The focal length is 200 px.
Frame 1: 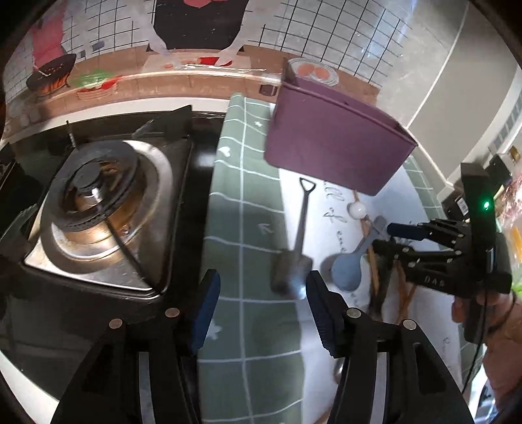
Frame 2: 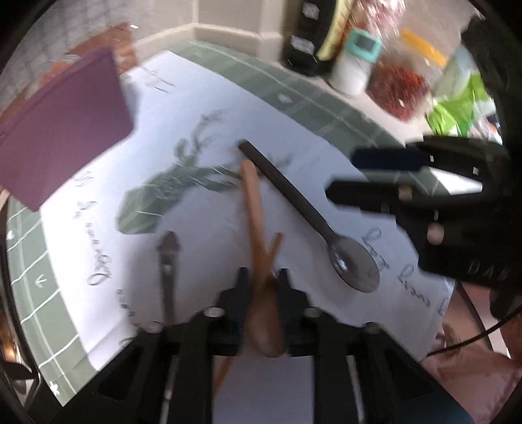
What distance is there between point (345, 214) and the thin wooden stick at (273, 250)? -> 7.2 cm
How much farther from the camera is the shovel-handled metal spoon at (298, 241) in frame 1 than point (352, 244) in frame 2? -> 4.9 cm
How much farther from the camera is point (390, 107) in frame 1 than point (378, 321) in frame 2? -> 23.4 cm
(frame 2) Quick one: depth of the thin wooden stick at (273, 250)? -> 14.1 cm
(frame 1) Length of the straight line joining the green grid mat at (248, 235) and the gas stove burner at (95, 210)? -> 14.1 cm
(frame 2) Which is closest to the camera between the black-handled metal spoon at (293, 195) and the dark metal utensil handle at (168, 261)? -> The dark metal utensil handle
